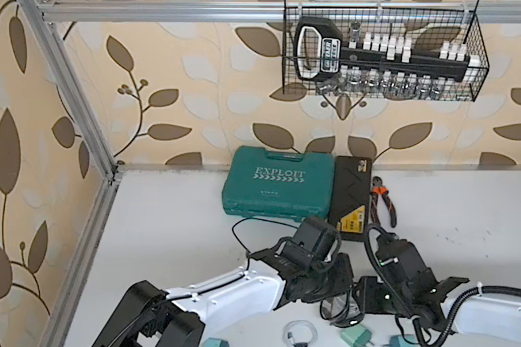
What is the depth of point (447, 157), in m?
1.245
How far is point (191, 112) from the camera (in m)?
1.142
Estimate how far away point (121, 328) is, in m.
0.506
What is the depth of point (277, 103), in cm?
111.2
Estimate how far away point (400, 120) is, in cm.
115.7
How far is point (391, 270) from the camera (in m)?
0.769
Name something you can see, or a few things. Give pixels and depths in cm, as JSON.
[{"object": "orange black pliers", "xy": [378, 189], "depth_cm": 117.3}, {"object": "green plastic tool case", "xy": [259, 180], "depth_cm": 114.2}]
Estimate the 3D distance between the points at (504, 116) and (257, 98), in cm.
56.9
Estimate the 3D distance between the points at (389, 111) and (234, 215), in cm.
43.0
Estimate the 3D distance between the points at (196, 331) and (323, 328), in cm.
49.2
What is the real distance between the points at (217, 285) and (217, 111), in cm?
65.7
